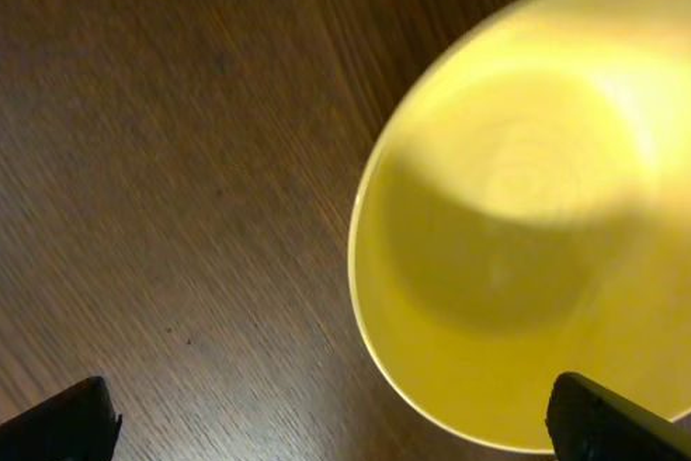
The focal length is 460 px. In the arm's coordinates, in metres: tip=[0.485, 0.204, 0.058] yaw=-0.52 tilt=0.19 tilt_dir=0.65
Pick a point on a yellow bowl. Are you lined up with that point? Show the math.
Yellow bowl: pixel (568, 238)
Going straight down, the gripper lands at: (320, 283)
Error right in the picture ≈ 0.084 m
Error up in the picture ≈ 0.017 m
Picture right, in the arm's axes = (cos(yaw), sin(yaw)) = (cos(-0.52), sin(-0.52)) = (0.868, -0.497)
Picture up, in the arm's axes = (-sin(yaw), cos(yaw)) = (0.497, 0.868)
Move = error right × picture right + error up × picture up = 0.084 × (0.868, -0.497) + 0.017 × (0.497, 0.868) = (0.081, -0.027) m
New position = tip + move = (0.485, 0.204) + (0.081, -0.027) = (0.566, 0.177) m
Length of the move = √(0.081² + (-0.027)²) = 0.085 m
Lined up (within 0.02 m)? 0.085 ≥ 0.02, so no
